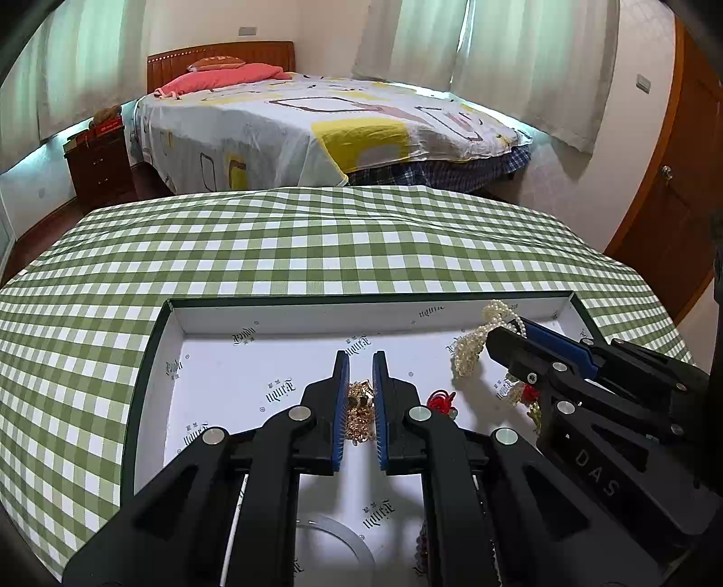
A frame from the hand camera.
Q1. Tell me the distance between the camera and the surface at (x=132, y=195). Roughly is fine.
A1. Roughly 125 centimeters.

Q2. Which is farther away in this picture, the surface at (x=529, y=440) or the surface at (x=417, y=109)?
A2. the surface at (x=417, y=109)

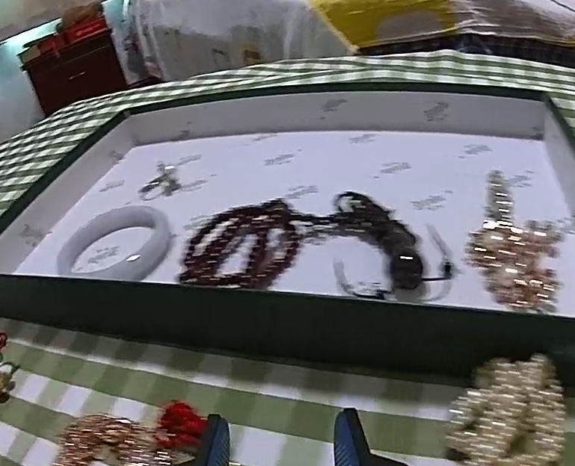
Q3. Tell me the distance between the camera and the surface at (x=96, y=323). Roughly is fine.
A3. Roughly 19 centimeters.

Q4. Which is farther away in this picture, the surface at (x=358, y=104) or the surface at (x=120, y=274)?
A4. the surface at (x=358, y=104)

